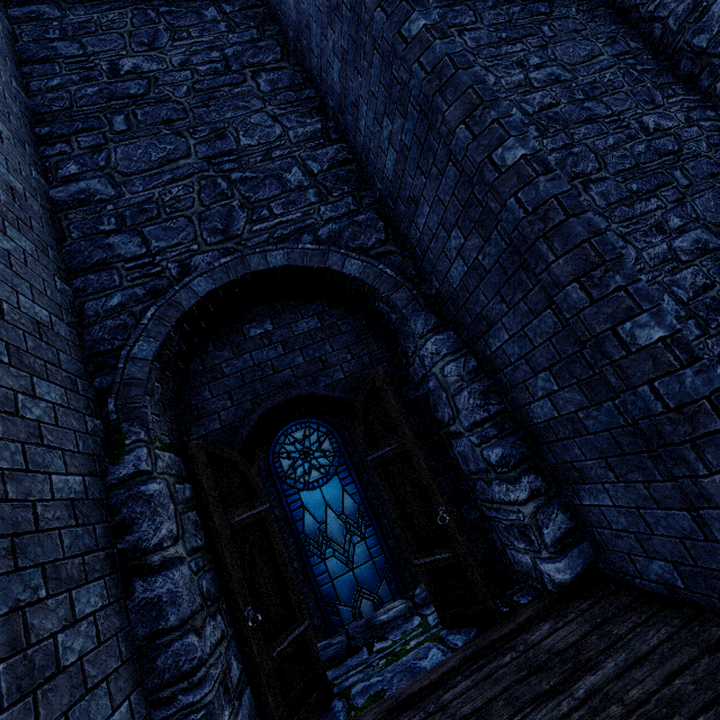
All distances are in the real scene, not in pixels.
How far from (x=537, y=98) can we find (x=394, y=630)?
7701mm

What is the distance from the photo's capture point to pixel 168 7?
552 centimetres

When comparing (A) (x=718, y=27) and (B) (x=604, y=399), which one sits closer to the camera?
(B) (x=604, y=399)

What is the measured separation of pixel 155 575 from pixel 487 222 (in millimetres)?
3790

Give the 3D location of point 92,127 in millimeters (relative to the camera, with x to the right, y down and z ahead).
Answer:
(-3378, -2937, 4551)

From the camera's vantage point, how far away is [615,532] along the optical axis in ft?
9.25

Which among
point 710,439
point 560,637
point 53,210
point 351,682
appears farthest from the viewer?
point 53,210

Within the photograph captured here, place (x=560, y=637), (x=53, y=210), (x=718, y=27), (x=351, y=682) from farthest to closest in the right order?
(x=718, y=27)
(x=53, y=210)
(x=351, y=682)
(x=560, y=637)

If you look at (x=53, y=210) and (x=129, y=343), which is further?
(x=53, y=210)

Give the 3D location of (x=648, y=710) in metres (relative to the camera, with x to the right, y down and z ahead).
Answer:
(1.51, 1.83, 1.88)

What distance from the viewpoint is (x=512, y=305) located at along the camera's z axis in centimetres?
297

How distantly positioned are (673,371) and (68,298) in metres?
5.03

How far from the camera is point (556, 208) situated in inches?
94.6

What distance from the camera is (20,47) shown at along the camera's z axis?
4.92 m

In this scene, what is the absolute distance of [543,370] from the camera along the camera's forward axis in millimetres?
2908

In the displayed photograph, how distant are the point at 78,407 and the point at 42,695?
6.44 ft

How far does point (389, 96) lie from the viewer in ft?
11.5

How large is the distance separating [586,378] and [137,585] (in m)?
3.65

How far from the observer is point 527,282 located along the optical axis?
273 cm

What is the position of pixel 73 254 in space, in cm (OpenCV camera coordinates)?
(-311, -114, 391)

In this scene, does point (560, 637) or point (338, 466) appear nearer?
point (560, 637)

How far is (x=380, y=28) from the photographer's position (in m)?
3.22

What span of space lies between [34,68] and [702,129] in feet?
32.4
